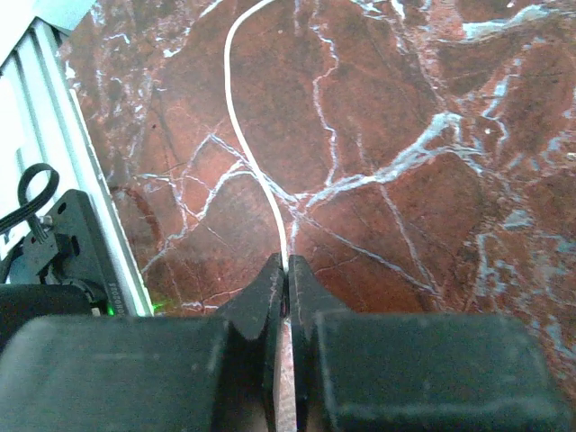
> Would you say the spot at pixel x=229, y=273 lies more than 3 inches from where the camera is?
yep
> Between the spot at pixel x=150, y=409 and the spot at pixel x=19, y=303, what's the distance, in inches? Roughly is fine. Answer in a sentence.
distance from the spot at pixel x=150, y=409 to the spot at pixel x=19, y=303 is roughly 7 inches
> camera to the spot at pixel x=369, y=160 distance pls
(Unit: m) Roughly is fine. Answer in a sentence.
The depth of the spot at pixel x=369, y=160 is 0.16 meters.
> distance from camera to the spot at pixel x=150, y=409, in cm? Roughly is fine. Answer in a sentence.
From the viewpoint of this photo, the spot at pixel x=150, y=409 is 3 centimeters away.
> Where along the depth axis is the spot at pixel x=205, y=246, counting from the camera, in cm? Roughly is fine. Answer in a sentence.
Measured from the camera, the spot at pixel x=205, y=246 is 19 centimeters away.
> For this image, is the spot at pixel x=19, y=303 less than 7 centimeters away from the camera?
nope
